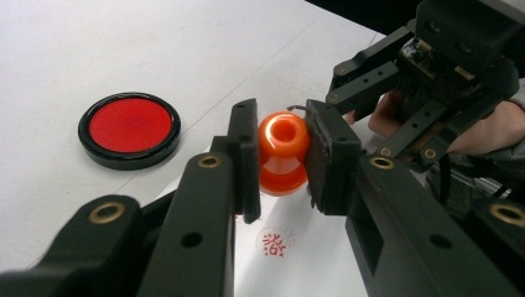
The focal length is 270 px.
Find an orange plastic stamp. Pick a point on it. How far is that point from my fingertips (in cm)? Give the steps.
Where the fingertips would meet: pixel (274, 137), depth ≈ 10.8 cm
Orange plastic stamp: pixel (282, 133), depth ≈ 10.9 cm
Forward = object depth − fingertip depth = 10.9 − 10.8 = 0.1 cm
Right of the fingertips ≈ 0.4 cm
Down from the fingertips ≈ -0.2 cm
Straight-line distance = √(forward² + right² + down²) = √(0.1² + 0.4² + (-0.2)²) = 0.5 cm
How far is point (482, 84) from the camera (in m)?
0.146
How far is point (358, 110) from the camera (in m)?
0.190
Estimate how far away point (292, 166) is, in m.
0.110
